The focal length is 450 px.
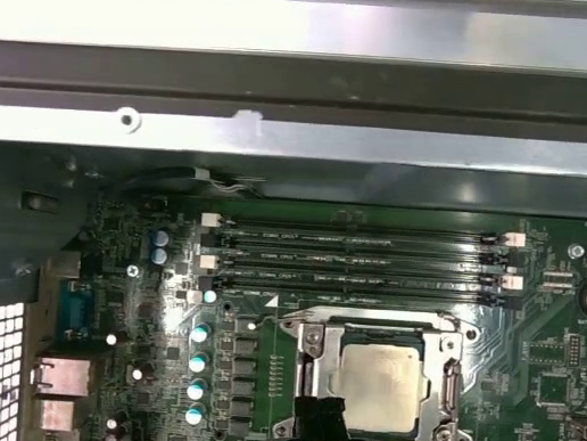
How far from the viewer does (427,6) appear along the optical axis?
0.27m

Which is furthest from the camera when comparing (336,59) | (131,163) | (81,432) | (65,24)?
(65,24)

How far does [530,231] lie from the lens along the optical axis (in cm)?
23.4

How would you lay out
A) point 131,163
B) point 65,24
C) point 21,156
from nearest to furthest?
point 21,156 → point 131,163 → point 65,24

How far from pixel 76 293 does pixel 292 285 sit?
110mm

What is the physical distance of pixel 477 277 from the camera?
0.752 feet

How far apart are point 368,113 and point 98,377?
196mm

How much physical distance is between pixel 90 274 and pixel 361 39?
0.20 m

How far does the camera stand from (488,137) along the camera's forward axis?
86mm

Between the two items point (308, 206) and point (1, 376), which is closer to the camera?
point (1, 376)

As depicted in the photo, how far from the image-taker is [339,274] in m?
0.23

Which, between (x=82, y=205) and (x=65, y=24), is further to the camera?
(x=65, y=24)

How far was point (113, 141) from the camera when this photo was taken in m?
0.09

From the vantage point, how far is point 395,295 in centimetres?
23.0

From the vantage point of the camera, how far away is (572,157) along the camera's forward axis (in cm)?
8.6

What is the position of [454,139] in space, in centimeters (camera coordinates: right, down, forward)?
(3.0, -1.5, 8.6)

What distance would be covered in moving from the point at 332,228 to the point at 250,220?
0.04 meters

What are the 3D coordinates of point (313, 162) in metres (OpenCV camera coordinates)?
(0.004, -0.011, 0.089)

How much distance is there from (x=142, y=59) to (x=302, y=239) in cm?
15.5

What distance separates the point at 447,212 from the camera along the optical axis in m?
0.23

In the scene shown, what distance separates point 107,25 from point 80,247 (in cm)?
13.6

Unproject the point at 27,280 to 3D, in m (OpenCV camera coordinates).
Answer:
(-0.117, 0.027, 0.195)
